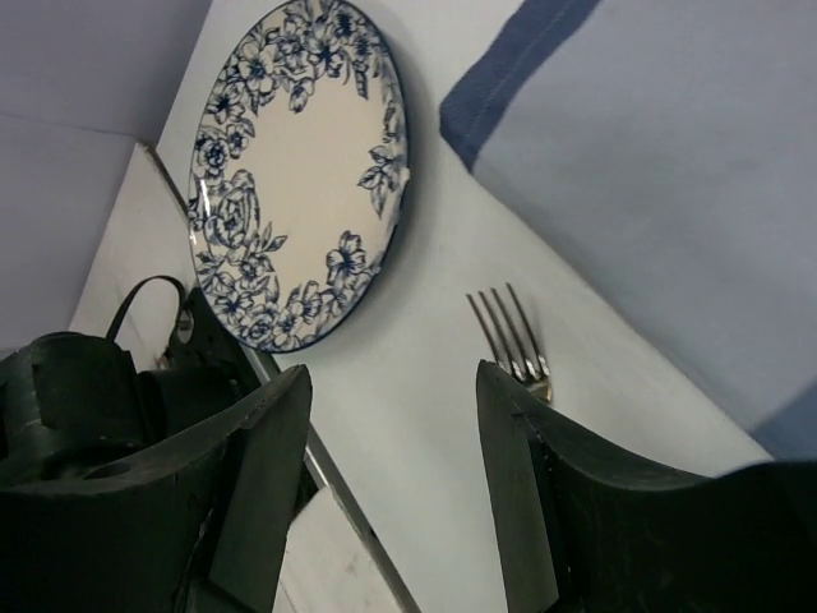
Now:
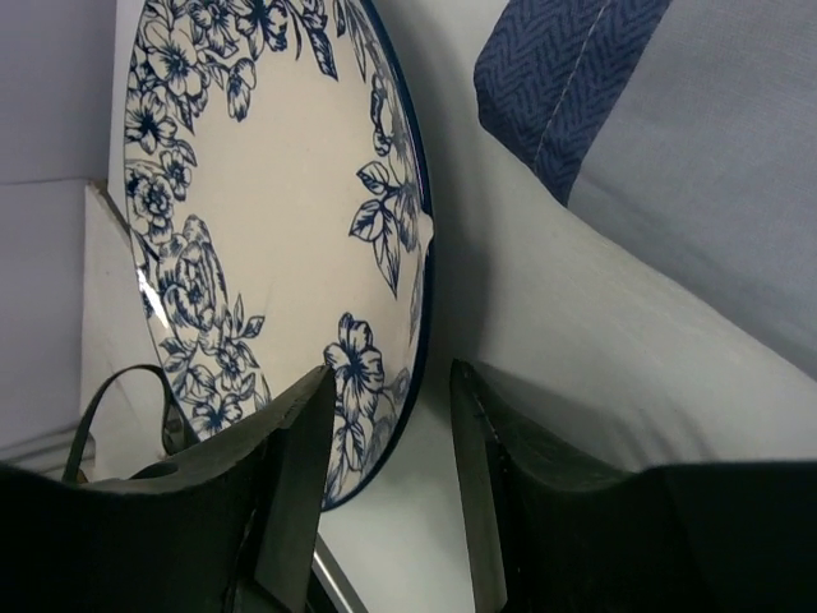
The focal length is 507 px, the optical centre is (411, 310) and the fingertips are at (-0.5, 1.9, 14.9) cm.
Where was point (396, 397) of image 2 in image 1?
[372, 270]
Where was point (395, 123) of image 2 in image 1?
[397, 125]
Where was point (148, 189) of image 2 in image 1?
[211, 147]
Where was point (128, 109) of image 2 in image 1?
[213, 92]
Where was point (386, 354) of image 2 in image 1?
[368, 252]
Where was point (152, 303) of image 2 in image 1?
[194, 227]
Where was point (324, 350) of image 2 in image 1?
[327, 254]
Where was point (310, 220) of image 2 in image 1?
[333, 176]
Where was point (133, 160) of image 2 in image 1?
[206, 126]
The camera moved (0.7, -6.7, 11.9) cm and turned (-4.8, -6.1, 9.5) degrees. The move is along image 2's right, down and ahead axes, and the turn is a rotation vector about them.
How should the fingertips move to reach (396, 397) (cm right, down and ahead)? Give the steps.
In image 1: (372, 270)
Lens distortion: small
With the camera's turn undone = (372, 270) rotated by (4.8, 6.1, -9.5) degrees = (416, 230)
Shift in y = 230 - 397 = -167 px
Pixels from centre = 230 - 310 = -80 px
Depth = (focal length × move down - pixels from centre × move ahead) / shift = (507 × (-6.7) - (-80) × 11.9) / (-167) = (-3396.9 - (-952)) / (-167) = -2444.9 / (-167) = 14.6 cm
Right of the camera = (x - centre x) × depth / focal length = (396 - 411) × 14.6 / 507 = -0.4 cm
Down from the camera = (y - centre y) × depth / focal length = (397 - 310) × 14.6 / 507 = 2.5 cm
Offset = (right, down, depth) - fingertips = (-0.4, 2.5, 14.6) - (-0.5, 1.9, 14.9) = (0.1, 0.6, -0.3) cm
Would closing now pinch that exact spot? yes
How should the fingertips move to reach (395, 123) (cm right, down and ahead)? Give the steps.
In image 1: (397, 125)
Lens distortion: small
With the camera's turn undone = (397, 125) rotated by (4.8, 6.1, -9.5) degrees = (416, 76)
Shift in y = 76 - 123 = -47 px
Pixels from centre = 76 - 310 = -234 px
Depth = (focal length × move down - pixels from centre × move ahead) / shift = (507 × (-6.7) - (-234) × 11.9) / (-47) = (-3396.9 - (-2784.6)) / (-47) = -612.3 / (-47) = 13.0 cm
Right of the camera = (x - centre x) × depth / focal length = (395 - 411) × 13.0 / 507 = -0.4 cm
Down from the camera = (y - centre y) × depth / focal length = (123 - 310) × 13.0 / 507 = -4.8 cm
Offset = (right, down, depth) - fingertips = (-0.4, -4.8, 13.0) - (-0.5, 1.9, 14.9) = (0.1, -6.7, -1.9) cm
Would closing now pinch that exact spot? no
